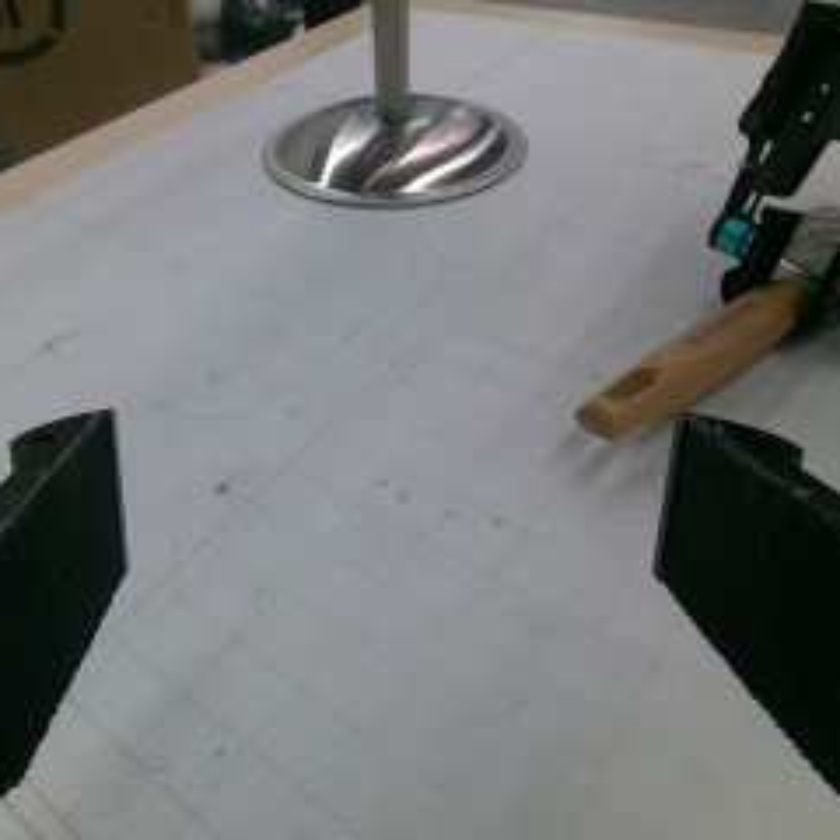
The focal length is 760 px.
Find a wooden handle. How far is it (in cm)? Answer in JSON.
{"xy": [677, 376], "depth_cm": 25.2}
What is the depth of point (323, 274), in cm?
34.5
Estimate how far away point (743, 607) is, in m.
0.08
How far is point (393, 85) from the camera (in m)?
0.41
